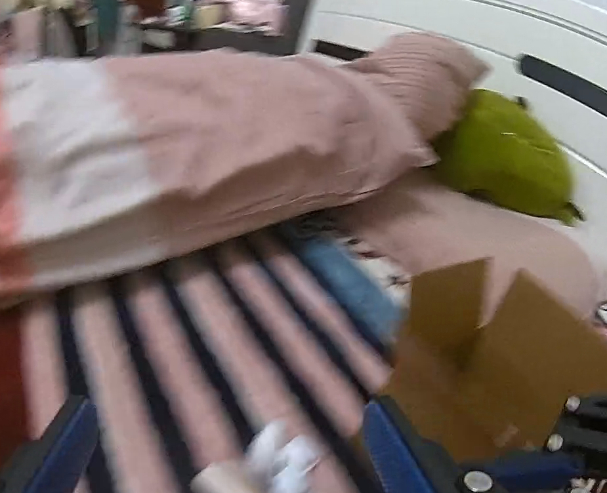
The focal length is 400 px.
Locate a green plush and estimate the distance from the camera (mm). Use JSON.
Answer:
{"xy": [507, 162], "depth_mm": 689}

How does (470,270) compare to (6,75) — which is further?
(6,75)

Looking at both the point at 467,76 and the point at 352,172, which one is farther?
the point at 467,76

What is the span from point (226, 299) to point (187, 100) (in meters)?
0.293

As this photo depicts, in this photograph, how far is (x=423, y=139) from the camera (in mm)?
679

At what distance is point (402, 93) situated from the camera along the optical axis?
25.10 inches

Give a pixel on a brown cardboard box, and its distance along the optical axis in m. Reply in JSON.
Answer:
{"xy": [502, 365], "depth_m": 0.362}

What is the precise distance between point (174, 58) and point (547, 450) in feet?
2.253

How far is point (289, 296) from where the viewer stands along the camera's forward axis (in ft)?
1.735

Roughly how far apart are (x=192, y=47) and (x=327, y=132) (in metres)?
1.047

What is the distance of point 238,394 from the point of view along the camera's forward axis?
1.222 ft

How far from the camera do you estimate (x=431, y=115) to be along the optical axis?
2.171 feet

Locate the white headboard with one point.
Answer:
(560,65)

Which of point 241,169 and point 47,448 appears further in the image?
point 241,169

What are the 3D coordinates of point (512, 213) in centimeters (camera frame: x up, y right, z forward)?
(7.3, 41.3, 71.5)

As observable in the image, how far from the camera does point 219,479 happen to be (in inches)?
10.85

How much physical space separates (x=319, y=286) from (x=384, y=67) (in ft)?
1.337

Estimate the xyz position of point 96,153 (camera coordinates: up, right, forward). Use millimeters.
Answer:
(120, -244, 431)

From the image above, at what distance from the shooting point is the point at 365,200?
69.7 cm

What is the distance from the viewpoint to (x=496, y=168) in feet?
2.298
